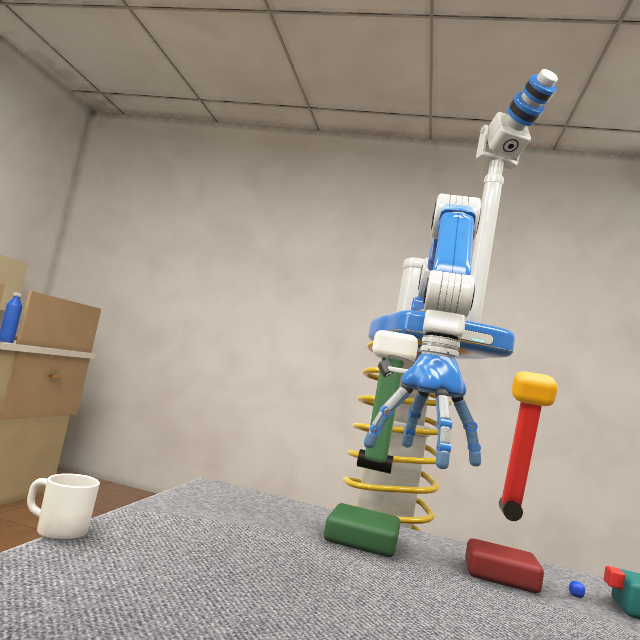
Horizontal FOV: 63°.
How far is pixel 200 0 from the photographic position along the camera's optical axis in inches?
102.41

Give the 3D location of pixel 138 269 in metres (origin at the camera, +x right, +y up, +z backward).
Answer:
(-1.360, 0.378, -3.886)

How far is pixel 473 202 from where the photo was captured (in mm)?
1089

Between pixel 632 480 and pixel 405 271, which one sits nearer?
pixel 405 271

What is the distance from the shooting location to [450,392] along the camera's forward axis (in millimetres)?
785

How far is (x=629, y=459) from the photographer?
10.032 ft

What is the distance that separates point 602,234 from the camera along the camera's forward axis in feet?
10.692

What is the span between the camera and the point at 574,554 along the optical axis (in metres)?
3.048

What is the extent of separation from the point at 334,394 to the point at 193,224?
163.4 centimetres

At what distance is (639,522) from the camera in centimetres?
300.3

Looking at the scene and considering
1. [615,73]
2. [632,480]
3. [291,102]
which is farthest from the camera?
[291,102]

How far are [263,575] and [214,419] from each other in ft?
9.540

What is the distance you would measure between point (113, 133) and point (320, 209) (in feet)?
5.998

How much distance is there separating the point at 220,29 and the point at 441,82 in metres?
1.245

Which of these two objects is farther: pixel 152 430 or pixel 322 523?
pixel 152 430

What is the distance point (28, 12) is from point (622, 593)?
148.56 inches

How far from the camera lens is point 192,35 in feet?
9.531

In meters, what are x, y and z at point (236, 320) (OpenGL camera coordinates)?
(-0.591, -0.004, -3.673)

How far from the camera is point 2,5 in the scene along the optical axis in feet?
9.719

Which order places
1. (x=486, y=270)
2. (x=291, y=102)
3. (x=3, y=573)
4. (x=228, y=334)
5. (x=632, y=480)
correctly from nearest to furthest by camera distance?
(x=3, y=573), (x=486, y=270), (x=632, y=480), (x=291, y=102), (x=228, y=334)

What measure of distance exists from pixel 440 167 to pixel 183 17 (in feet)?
5.966

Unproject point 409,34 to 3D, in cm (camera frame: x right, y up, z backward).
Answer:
(44.2, 140.9, -256.0)

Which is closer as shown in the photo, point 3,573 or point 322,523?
point 3,573
